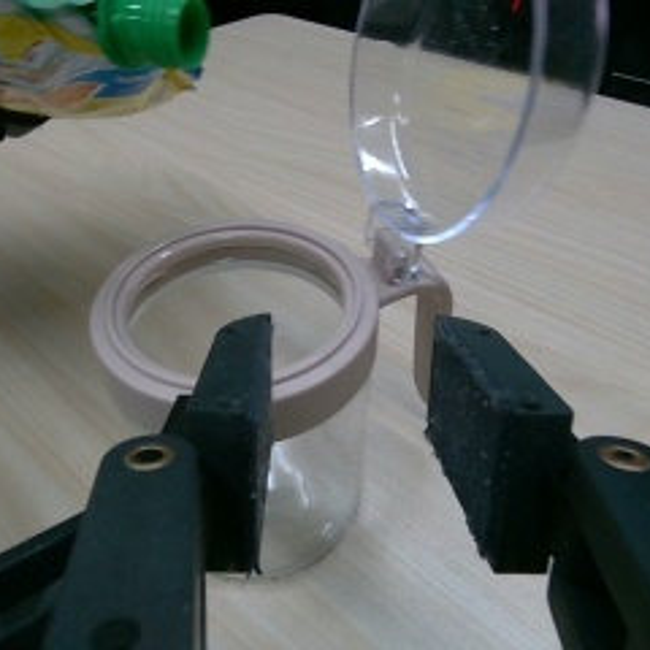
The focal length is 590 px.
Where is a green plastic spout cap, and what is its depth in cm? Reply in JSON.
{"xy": [150, 31], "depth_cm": 13.4}
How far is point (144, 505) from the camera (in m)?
0.06
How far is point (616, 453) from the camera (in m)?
0.07
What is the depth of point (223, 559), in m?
0.08
